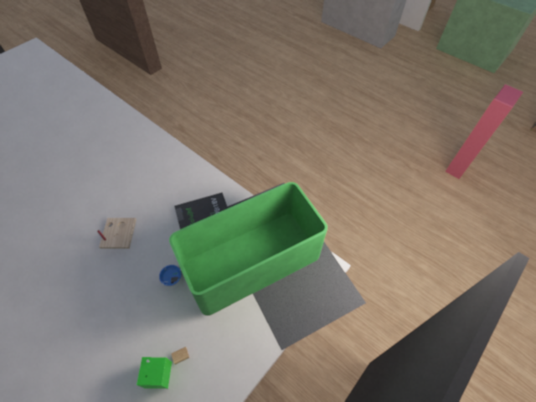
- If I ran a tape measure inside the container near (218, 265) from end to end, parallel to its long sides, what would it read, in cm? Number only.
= 39.3
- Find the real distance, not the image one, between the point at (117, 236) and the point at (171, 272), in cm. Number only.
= 22.9
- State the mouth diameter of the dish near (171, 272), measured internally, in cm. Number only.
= 6.1
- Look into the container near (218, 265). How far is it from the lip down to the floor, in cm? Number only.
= 17.3
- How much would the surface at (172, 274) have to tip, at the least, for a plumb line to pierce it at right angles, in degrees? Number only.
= 1
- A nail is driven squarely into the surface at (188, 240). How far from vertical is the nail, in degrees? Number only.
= 90
